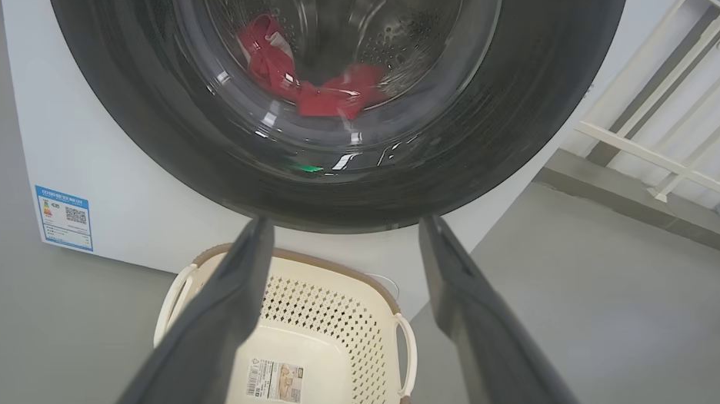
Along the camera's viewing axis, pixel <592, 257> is 1107 millimeters out.
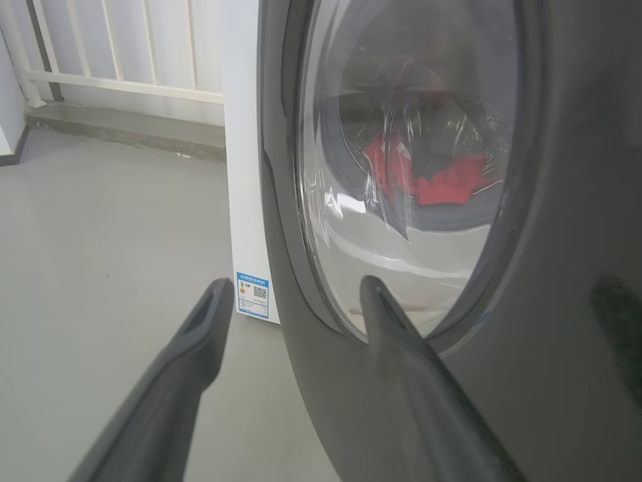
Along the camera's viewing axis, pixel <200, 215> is 979 millimeters out.
